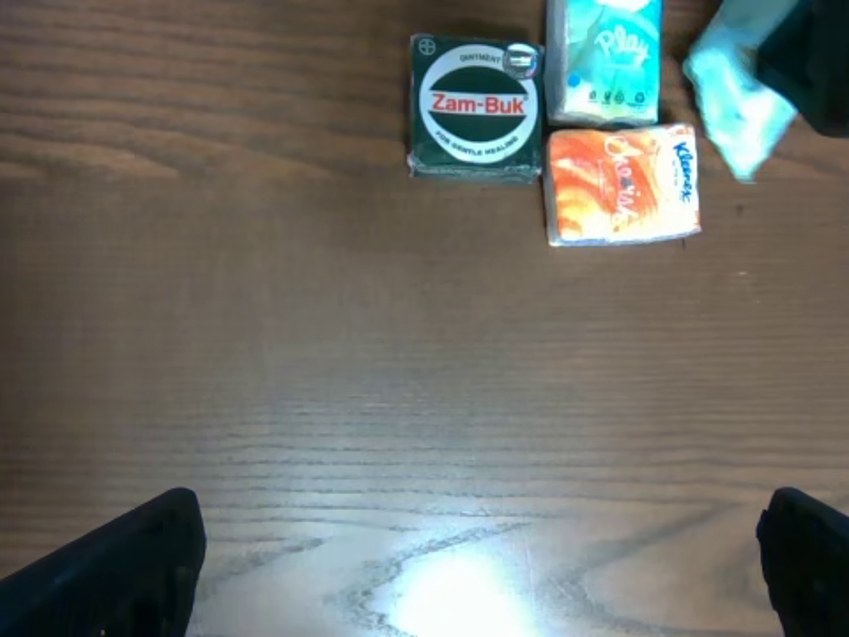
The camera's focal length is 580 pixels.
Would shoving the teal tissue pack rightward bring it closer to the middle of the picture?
No
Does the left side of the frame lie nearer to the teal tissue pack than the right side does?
No
